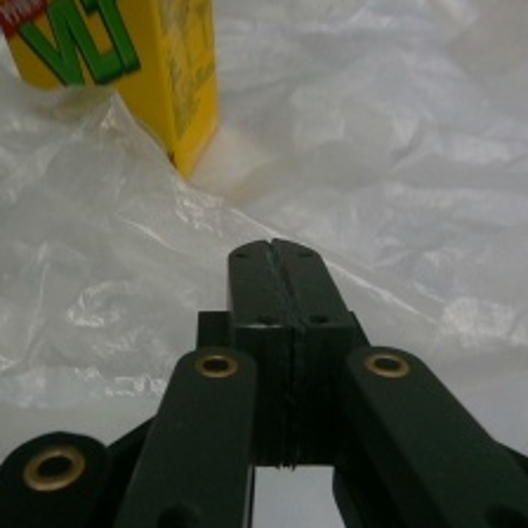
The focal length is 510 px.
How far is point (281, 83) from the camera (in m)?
0.230
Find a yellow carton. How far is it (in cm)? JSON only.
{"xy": [102, 24], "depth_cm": 15.9}
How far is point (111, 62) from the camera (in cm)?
16.8
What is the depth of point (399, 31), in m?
0.246
